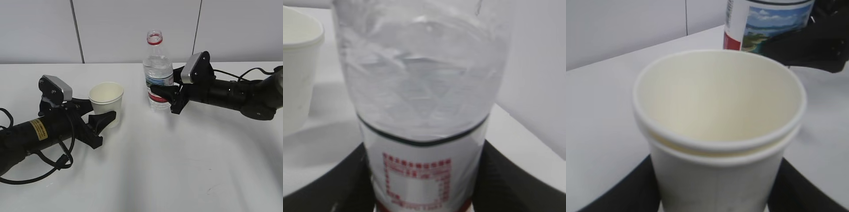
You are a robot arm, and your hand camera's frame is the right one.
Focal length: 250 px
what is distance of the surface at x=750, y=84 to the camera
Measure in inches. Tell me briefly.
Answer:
Looking through the camera, the surface at x=750, y=84 is about 4.6 inches away.
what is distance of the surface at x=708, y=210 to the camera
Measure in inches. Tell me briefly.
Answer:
Looking through the camera, the surface at x=708, y=210 is about 3.6 inches away.
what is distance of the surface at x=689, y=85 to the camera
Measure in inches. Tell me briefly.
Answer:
Looking through the camera, the surface at x=689, y=85 is about 4.6 inches away.
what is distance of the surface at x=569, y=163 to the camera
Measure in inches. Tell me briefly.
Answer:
Looking through the camera, the surface at x=569, y=163 is about 9.1 inches away.
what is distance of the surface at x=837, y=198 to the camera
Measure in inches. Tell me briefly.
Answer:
Looking through the camera, the surface at x=837, y=198 is about 8.1 inches away.
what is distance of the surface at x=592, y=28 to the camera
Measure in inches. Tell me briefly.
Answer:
Looking through the camera, the surface at x=592, y=28 is about 15.8 inches away.
